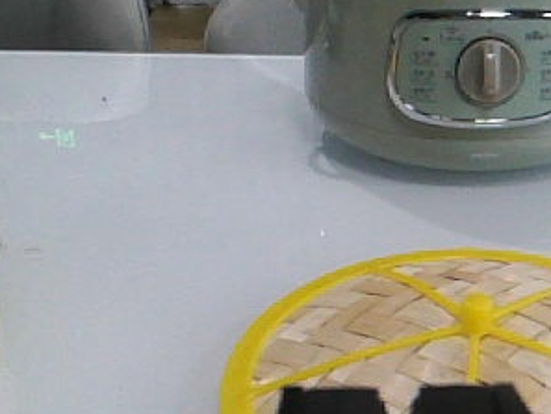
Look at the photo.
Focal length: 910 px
### From this vantage point, how far off is the spot at pixel (357, 134) in millimetres?
613 millimeters

### What's the distance from my viewpoint to the spot at pixel (240, 121) in millimetres?
732 millimeters

### Of the spot at pixel (470, 264) and the spot at pixel (214, 227), which sits deeper in the scene?
The spot at pixel (214, 227)

### Tell which is farther away: the spot at pixel (232, 104) or the spot at pixel (26, 294).
The spot at pixel (232, 104)

### How distant is the spot at pixel (26, 294) from the spot at pixel (214, 227) in millimetres?
116 millimeters

### Give me the depth of the spot at pixel (345, 192). Measure in millimetres.
604 millimeters

